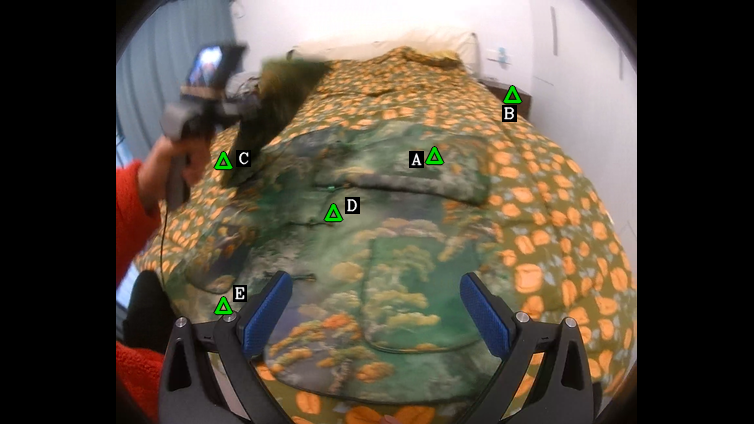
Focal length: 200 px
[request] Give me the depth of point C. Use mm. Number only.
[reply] 604
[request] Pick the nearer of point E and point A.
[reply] point E
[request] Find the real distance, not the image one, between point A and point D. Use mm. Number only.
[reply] 218
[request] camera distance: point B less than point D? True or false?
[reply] false
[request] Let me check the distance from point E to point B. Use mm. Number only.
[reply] 1879
